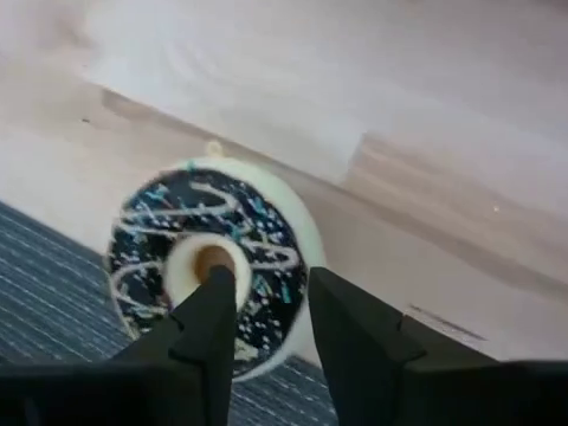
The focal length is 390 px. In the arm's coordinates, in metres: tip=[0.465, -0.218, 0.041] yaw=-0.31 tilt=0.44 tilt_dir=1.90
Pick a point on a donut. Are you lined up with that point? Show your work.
Donut: at (217, 213)
Spot straight below the gripper: (284, 272)
Gap right in the image ~ -0.023 m
Gap up in the image ~ 0.019 m
Image right, in the arm's axes = (cos(yaw), sin(yaw)) = (cos(-0.31), sin(-0.31)) = (0.952, -0.305)
Image up, in the arm's axes = (-sin(yaw), cos(yaw)) = (0.305, 0.952)
Move = gap right * image right + gap up * image up = -0.023 * (0.952, -0.305) + 0.019 * (0.305, 0.952) = (-0.016, 0.025) m
Goal = tip + move = (0.465, -0.218) + (-0.016, 0.025) = (0.449, -0.193) m
Distance to move = sqrt((-0.016)**2 + 0.025**2) = 0.030 m
Lined up (within 0.02 m)? 0.030 >= 0.02, so no
